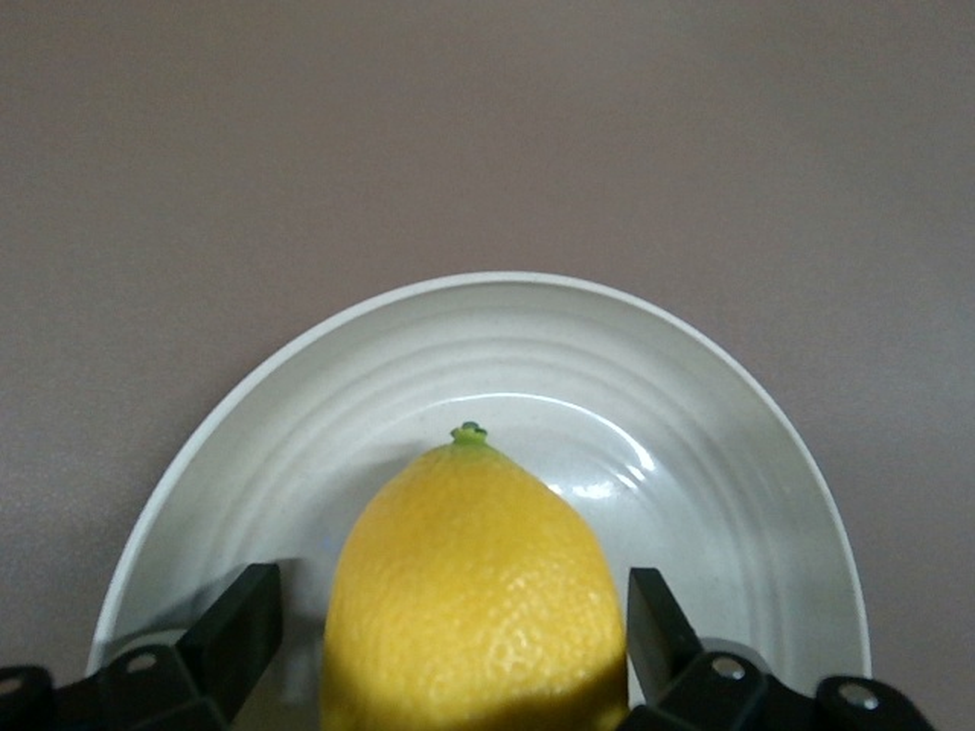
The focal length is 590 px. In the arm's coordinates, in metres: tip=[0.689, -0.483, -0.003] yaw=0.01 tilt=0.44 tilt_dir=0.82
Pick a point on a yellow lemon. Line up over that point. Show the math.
Yellow lemon: pixel (476, 594)
Spot straight below the gripper: (455, 595)
Error right in the image ≈ -0.013 m, after correcting for the viewing angle (in raw pixels, the point is right of the landing spot)
Error up in the image ≈ 0.009 m
Image right, in the arm's axes = (cos(yaw), sin(yaw)) = (cos(0.01), sin(0.01)) = (1.000, 0.010)
Image up, in the arm's axes = (-sin(yaw), cos(yaw)) = (-0.010, 1.000)
Move = error right × image right + error up × image up = -0.013 × (1.000, 0.010) + 0.009 × (-0.010, 1.000) = (-0.013, 0.009) m
Target = tip + move = (0.689, -0.483) + (-0.013, 0.009) = (0.676, -0.474) m
Distance to move = √((-0.013)² + 0.009²) = 0.016 m
Lined up to begin with (within 0.02 m)? 0.016 < 0.02, so yes
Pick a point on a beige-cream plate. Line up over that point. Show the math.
Beige-cream plate: pixel (503, 305)
Spot straight below the gripper: (455, 595)
Error right in the image ≈ 0.008 m
Error up in the image ≈ 0.077 m
Image right, in the arm's axes = (cos(yaw), sin(yaw)) = (cos(0.01), sin(0.01)) = (1.000, 0.010)
Image up, in the arm's axes = (-sin(yaw), cos(yaw)) = (-0.010, 1.000)
Move = error right × image right + error up × image up = 0.008 × (1.000, 0.010) + 0.077 × (-0.010, 1.000) = (0.007, 0.077) m
Target = tip + move = (0.689, -0.483) + (0.007, 0.077) = (0.696, -0.406) m
Distance to move = √(0.007² + 0.077²) = 0.077 m
Lined up to begin with (within 0.02 m)? 0.077 ≥ 0.02, so no
